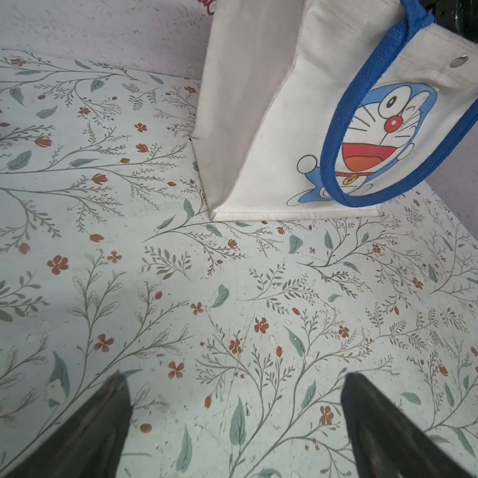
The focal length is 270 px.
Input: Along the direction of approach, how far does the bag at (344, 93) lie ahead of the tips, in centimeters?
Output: 18.5
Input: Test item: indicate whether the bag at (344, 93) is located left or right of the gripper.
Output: right
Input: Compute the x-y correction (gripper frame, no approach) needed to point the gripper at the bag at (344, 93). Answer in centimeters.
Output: 8.2 right, 8.6 up
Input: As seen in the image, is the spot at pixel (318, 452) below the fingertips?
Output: yes
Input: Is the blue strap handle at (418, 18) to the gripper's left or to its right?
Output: right
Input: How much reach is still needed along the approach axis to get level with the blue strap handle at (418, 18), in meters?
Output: 0.156
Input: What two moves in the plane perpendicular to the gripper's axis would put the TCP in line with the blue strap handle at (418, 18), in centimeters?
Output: 11.5 right, 12.8 up
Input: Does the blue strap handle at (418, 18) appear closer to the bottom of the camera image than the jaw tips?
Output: no
